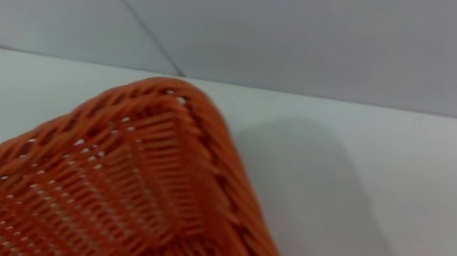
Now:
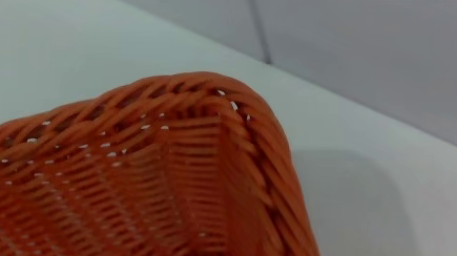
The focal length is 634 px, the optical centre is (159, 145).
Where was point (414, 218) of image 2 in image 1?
[354, 164]
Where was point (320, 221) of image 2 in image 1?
[278, 184]
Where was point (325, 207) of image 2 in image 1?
[280, 171]
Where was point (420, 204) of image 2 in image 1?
[358, 150]
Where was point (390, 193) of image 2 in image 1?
[331, 147]
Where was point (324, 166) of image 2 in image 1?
[273, 137]
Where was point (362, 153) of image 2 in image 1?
[303, 119]
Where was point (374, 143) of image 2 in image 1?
[311, 108]
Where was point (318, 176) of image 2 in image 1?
[271, 147]
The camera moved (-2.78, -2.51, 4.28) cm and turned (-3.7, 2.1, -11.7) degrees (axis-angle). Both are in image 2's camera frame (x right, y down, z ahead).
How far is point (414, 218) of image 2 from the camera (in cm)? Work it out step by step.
Same point in image 1: (354, 164)
Lens distortion: small
Corrected for the turn = (354, 164) rotated by (3.7, -2.1, 11.7) degrees = (325, 160)
Disparity in x = 325 - 414 = -89 px
Pixels from centre = 325 - 159 = 166 px
Depth = (focal length · move right - pixels from centre · move ahead) / disparity = (634 · (-2.78) - 166 · 4.28) / (-89) = (-1762.52 - 710.48) / (-89) = -2473 / (-89) = 27.8 cm
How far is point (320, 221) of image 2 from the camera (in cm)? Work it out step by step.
Same point in image 1: (278, 184)
Lens distortion: small
Corrected for the turn = (278, 184) rotated by (3.7, -2.1, 11.7) degrees = (248, 164)
Disparity in x = 248 - 320 = -72 px
Pixels from centre = 248 - 159 = 89 px
Depth = (focal length · move right - pixels from centre · move ahead) / disparity = (634 · (-2.78) - 89 · 4.28) / (-72) = (-1762.52 - 380.92) / (-72) = -2143.44 / (-72) = 29.8 cm
